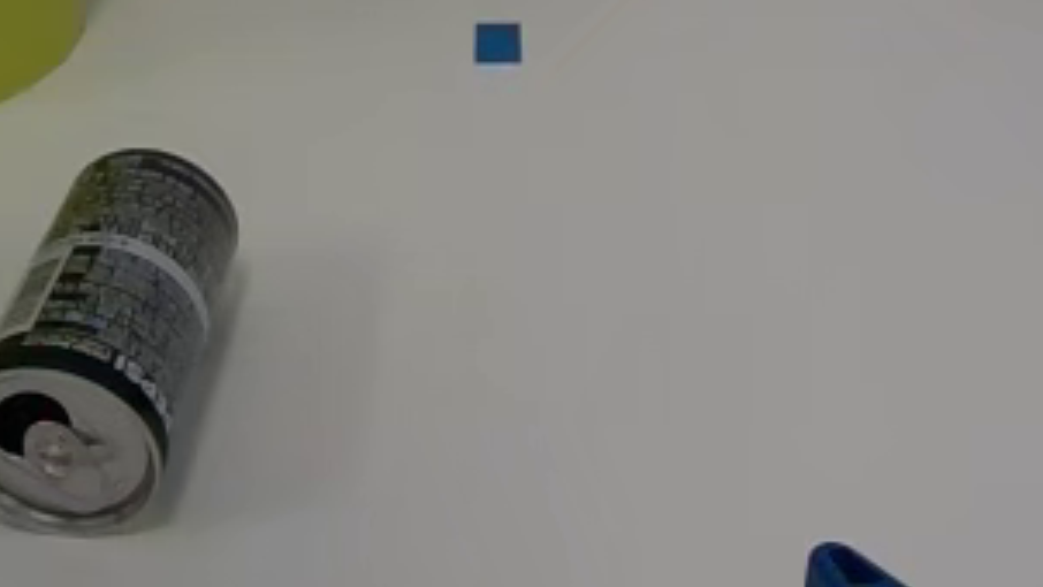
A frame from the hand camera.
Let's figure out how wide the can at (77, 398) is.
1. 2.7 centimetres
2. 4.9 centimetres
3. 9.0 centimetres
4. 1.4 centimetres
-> 2.
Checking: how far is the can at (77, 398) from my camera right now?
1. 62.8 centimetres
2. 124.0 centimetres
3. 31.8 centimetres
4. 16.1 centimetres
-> 3.
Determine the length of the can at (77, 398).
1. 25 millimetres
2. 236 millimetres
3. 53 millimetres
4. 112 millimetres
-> 4.
